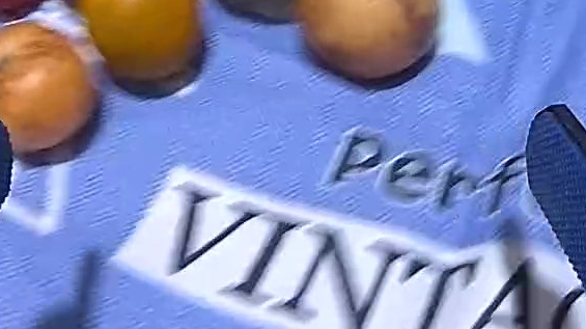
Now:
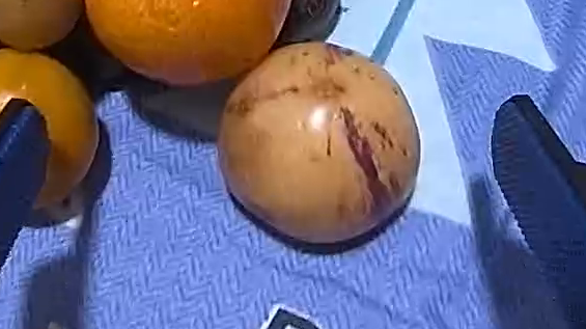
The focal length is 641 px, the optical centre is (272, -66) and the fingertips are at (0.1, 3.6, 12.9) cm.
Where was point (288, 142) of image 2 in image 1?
out of view
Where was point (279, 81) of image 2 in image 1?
out of view
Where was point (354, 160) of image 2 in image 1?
[398, 0]
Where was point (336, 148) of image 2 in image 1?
out of view
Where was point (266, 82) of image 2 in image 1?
out of view
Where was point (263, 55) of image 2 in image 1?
out of view
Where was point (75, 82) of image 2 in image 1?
out of view
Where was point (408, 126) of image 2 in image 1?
out of view
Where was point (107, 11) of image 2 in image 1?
out of view
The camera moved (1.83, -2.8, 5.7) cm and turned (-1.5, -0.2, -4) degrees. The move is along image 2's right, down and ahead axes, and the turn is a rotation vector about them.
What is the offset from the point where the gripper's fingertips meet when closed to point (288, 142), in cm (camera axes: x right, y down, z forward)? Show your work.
In image 1: out of view, so can't triangulate
Estimated depth ≈ 12.1 cm
Right of the camera ≈ 0.3 cm
Down from the camera ≈ 4.1 cm
Offset = (right, down, depth) − fingertips = (0.3, 4.1, 12.1) − (0.1, 3.6, 12.9) = (0.2, 0.5, -0.8) cm
Would the fingertips close on that exact spot? yes
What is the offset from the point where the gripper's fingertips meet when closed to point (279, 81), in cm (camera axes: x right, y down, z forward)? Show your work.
In image 1: out of view, so can't triangulate
Estimated depth ≈ 12.9 cm
Right of the camera = (x − centre x) × depth ÷ focal length = (279 − 272) × 12.9 ÷ 641 = 0.1 cm
Down from the camera = (y − centre y) × depth ÷ focal length = (81 − (-66)) × 12.9 ÷ 641 = 3.0 cm
Offset = (right, down, depth) − fingertips = (0.1, 3.0, 12.9) − (0.1, 3.6, 12.9) = (0.0, -0.6, 0.0) cm
Would the fingertips close on that exact spot? yes
